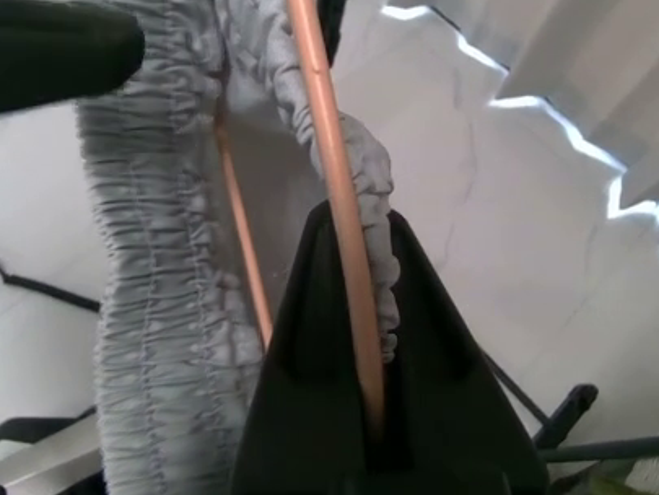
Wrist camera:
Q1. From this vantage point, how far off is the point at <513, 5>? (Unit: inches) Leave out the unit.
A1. 50.3

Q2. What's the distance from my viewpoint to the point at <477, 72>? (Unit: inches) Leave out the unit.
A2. 56.4

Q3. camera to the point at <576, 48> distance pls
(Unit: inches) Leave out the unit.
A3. 48.8

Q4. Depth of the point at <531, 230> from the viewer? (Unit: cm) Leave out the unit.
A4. 126.9

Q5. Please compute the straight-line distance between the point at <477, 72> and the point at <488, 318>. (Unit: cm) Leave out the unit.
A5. 68.5

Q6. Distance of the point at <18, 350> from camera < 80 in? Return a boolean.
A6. True

